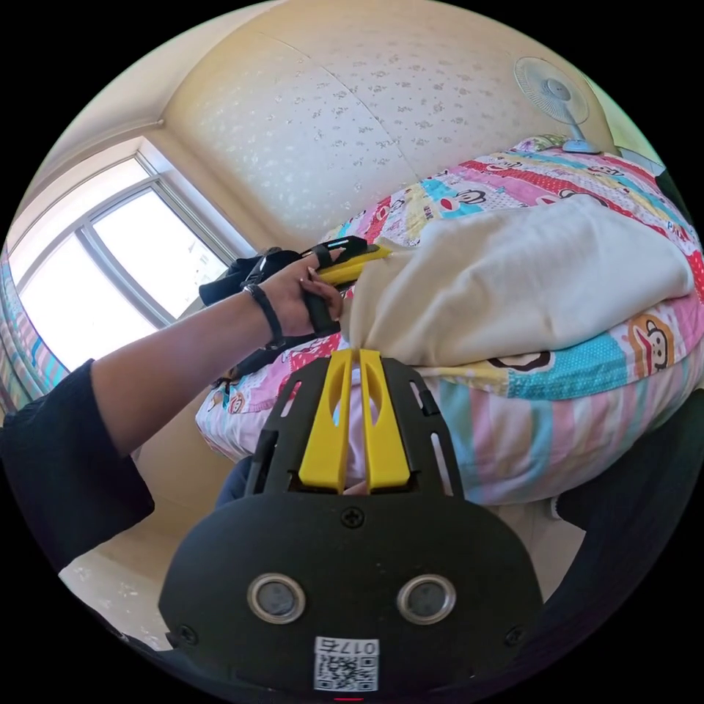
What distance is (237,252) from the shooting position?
1.45 metres

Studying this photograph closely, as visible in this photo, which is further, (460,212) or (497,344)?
(460,212)

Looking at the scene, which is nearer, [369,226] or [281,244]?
[369,226]

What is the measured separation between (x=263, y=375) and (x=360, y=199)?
1510 mm

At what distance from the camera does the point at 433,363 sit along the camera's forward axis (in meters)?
0.19

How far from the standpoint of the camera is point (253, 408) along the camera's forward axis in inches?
15.04

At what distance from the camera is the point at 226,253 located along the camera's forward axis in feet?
4.62

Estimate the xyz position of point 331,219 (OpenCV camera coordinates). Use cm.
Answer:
(-16.1, -113.2, 143.5)

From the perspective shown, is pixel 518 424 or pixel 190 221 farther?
pixel 190 221

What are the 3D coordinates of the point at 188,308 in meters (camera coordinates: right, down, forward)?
(-1.120, -0.357, 1.126)

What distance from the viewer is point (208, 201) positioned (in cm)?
110.5

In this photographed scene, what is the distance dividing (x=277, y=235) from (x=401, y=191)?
44.35 inches

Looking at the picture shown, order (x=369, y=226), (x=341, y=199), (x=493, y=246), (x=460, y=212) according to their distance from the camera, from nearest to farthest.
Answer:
(x=493, y=246), (x=460, y=212), (x=369, y=226), (x=341, y=199)

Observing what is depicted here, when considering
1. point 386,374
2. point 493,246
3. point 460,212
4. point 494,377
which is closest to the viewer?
point 386,374

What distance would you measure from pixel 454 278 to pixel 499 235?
129mm

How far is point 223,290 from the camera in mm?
516

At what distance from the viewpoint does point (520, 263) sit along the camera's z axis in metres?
0.17

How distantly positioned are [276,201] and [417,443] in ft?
6.47

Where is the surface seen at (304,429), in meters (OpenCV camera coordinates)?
(-0.018, 0.026, 0.074)

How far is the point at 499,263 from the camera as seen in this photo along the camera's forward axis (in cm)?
18.6

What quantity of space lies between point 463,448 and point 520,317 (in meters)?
0.13

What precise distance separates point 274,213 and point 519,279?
1.92 m

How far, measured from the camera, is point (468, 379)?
0.554 ft
